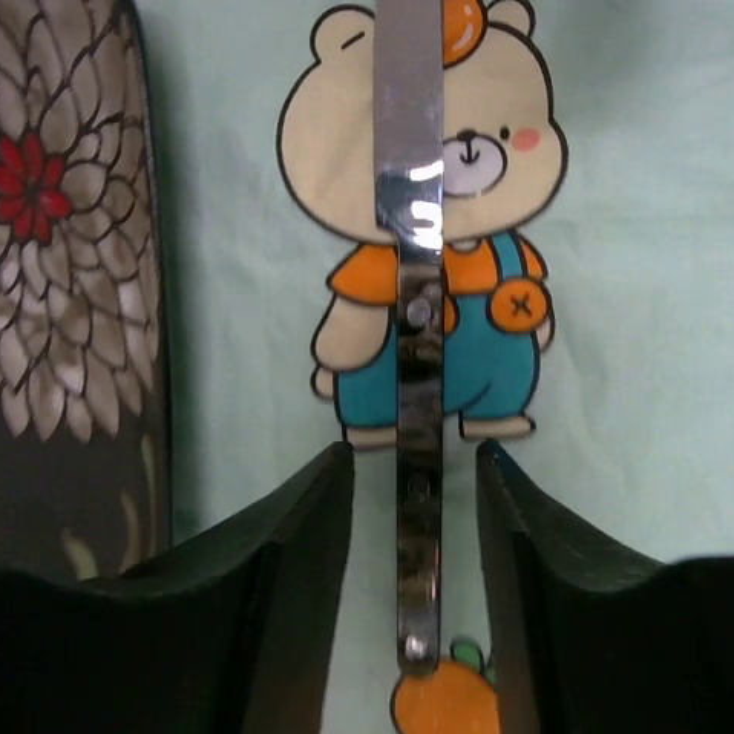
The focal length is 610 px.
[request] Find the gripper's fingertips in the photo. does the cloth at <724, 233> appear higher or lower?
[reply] The cloth at <724, 233> is higher in the photo.
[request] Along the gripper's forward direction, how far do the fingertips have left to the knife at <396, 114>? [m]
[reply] About 0.063 metres.
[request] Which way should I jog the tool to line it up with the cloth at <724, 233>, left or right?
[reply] That's right.
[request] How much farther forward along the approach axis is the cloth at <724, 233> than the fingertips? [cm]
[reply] The cloth at <724, 233>: 3.4 centimetres.
